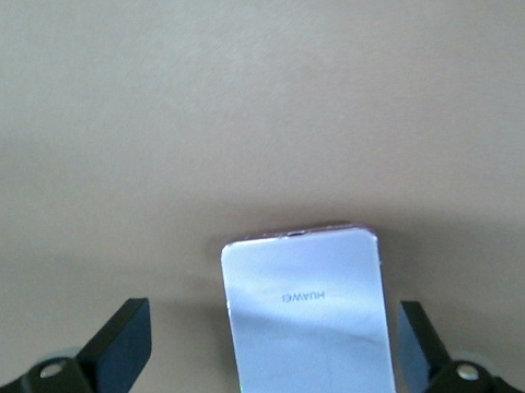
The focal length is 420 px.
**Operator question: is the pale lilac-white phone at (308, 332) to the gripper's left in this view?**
No.

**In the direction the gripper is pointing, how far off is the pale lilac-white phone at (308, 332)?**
0.6 inches.

